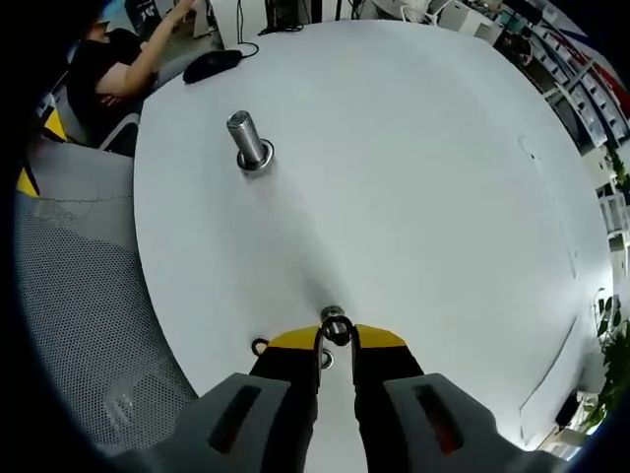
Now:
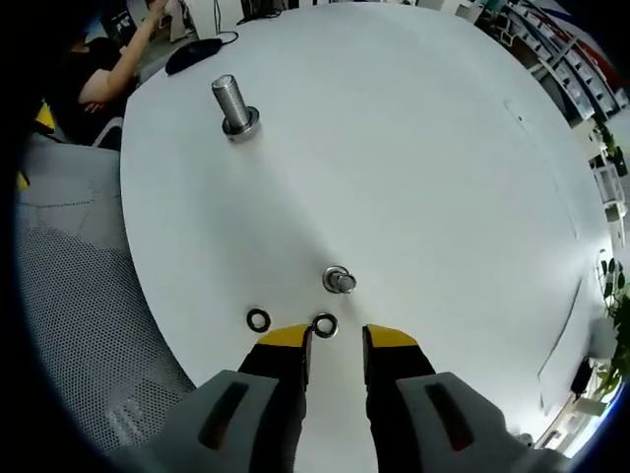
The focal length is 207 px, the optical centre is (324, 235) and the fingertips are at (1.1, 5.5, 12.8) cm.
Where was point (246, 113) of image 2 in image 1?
[261, 149]
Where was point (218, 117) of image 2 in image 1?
[232, 147]
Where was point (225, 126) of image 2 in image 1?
[240, 159]
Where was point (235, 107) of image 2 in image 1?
[251, 145]
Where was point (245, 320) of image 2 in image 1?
[249, 346]
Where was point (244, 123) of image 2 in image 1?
[259, 159]
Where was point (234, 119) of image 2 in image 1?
[249, 154]
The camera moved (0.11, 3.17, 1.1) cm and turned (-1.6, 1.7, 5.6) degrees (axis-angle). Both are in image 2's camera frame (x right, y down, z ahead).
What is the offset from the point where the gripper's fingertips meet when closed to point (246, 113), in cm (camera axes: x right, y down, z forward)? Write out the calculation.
Same point in image 1: (261, 149)
Lens distortion: too large to triangulate
Estimated depth ≈ 14.6 cm
Right of the camera ≈ -6.7 cm
Down from the camera ≈ -10.4 cm
Offset = (right, down, depth) − fingertips = (-6.7, -10.4, 14.6) − (1.1, 5.5, 12.8) = (-7.8, -15.9, 1.8) cm
Would the fingertips close on that exact spot? no
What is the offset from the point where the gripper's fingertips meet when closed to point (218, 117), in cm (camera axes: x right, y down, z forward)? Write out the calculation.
Same point in image 1: (232, 147)
Lens distortion: too large to triangulate
Estimated depth ≈ 17.0 cm
Right of the camera ≈ -11.2 cm
Down from the camera ≈ -12.3 cm
Offset = (right, down, depth) − fingertips = (-11.2, -12.3, 17.0) − (1.1, 5.5, 12.8) = (-12.3, -17.8, 4.2) cm
Would the fingertips close on that exact spot? no
